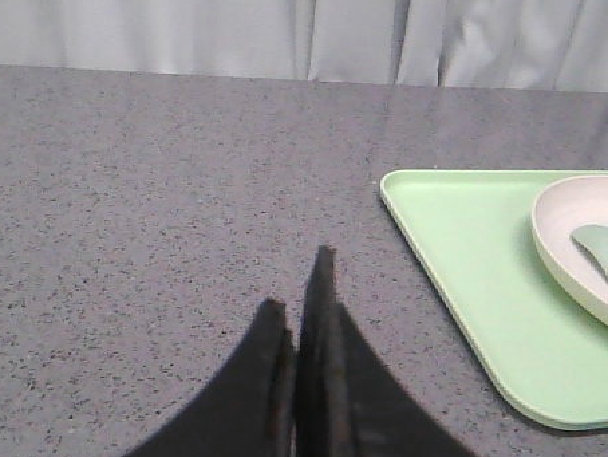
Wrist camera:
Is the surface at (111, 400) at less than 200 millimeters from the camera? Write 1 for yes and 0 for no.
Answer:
0
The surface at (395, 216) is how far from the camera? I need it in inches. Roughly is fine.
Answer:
I'd say 20 inches.
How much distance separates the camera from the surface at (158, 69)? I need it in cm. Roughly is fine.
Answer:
The surface at (158, 69) sits about 71 centimeters away.
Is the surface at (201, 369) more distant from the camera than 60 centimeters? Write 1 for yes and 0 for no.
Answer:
0
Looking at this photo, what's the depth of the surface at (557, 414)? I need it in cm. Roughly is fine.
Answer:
The camera is 36 centimeters from the surface at (557, 414).
